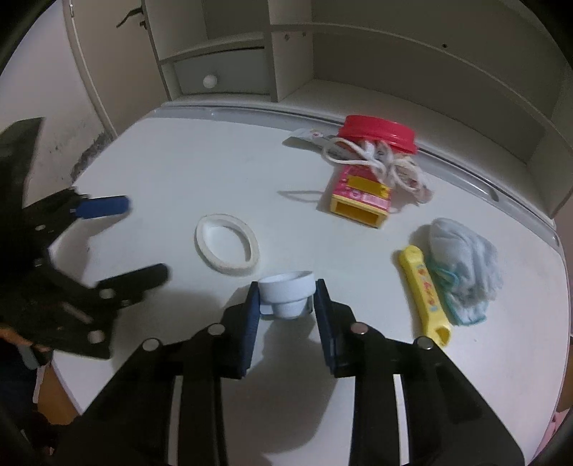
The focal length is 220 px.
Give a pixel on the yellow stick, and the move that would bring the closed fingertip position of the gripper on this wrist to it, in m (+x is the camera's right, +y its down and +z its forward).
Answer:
(424, 290), offset (0.086, -0.001, -0.010)

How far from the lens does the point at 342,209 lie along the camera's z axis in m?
0.16

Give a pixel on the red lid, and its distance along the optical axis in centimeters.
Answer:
(377, 134), 15.6 centimeters

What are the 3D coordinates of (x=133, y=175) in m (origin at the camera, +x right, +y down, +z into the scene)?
(-0.193, -0.074, 0.219)

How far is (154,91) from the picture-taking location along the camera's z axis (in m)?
0.61

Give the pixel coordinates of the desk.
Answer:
(178, 161)

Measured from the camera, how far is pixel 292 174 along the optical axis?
0.19 m

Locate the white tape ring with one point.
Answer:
(227, 247)

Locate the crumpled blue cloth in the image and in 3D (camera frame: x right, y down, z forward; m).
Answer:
(462, 265), at (0.111, 0.019, 0.107)

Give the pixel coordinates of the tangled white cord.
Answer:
(387, 165)

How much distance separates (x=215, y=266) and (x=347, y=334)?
0.10 m

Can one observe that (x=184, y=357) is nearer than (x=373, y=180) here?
Yes

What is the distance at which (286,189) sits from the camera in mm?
183

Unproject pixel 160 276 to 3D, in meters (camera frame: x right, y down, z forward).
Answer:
(-0.083, 0.027, 0.124)

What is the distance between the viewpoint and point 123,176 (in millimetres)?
221

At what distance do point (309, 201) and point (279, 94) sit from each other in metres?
0.20

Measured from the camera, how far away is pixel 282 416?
94 mm

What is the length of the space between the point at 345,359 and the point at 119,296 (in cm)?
12.0

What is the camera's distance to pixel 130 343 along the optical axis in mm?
117

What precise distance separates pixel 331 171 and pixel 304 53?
0.846 ft

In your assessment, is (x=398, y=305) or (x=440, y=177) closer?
(x=398, y=305)

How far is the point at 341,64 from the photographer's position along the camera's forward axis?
29.6cm
